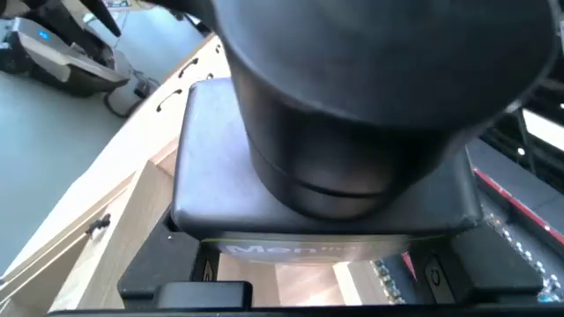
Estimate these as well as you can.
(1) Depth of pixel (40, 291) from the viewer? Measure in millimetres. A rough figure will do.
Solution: Roughly 777 mm.
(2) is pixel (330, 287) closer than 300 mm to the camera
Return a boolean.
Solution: False
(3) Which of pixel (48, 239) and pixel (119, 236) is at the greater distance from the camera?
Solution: Pixel (48, 239).
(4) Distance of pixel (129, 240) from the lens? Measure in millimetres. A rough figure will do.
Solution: Roughly 496 mm.
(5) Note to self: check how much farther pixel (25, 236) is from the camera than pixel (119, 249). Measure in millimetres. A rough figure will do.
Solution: Roughly 551 mm.
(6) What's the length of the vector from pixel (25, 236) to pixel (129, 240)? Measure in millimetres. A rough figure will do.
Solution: Roughly 855 mm.
